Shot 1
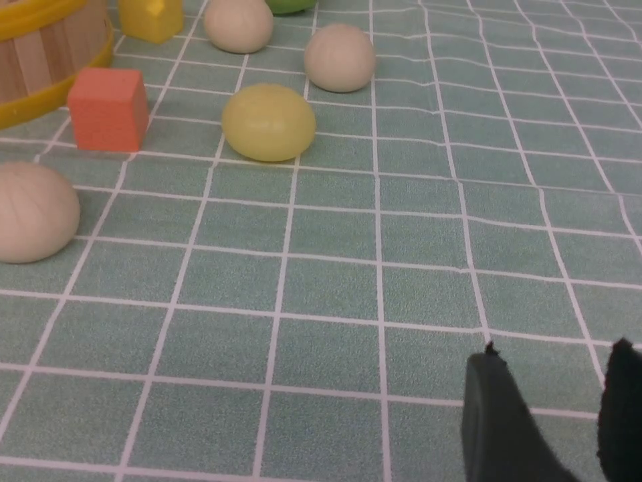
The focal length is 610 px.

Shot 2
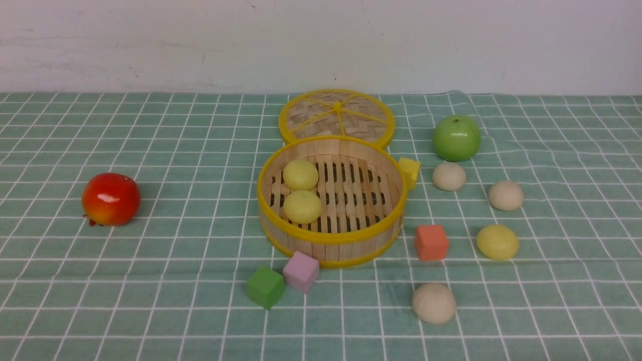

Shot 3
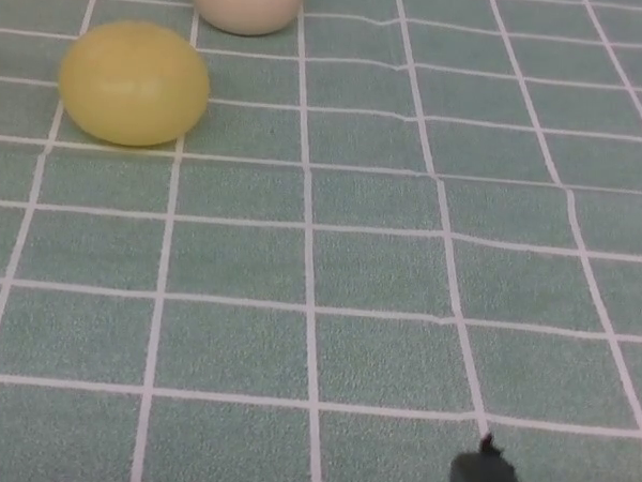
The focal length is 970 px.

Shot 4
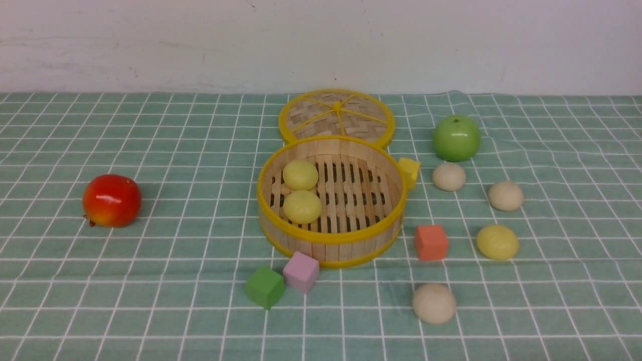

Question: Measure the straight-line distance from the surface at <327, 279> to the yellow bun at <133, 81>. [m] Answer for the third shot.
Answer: 0.102 m

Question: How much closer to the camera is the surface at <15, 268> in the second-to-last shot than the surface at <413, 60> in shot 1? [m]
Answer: 0.172 m

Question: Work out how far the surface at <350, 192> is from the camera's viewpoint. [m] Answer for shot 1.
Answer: 0.357 m

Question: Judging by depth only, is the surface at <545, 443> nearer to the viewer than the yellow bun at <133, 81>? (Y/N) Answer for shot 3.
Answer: Y

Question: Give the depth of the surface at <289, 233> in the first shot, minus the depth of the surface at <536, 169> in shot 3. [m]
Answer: -0.064 m

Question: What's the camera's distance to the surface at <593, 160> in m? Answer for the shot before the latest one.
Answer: 0.400 m

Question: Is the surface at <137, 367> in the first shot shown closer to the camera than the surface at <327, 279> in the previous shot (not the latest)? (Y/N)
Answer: Y

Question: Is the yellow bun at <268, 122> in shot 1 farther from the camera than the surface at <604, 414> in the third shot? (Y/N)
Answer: Y

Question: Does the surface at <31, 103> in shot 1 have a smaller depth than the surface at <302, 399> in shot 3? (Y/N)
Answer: N

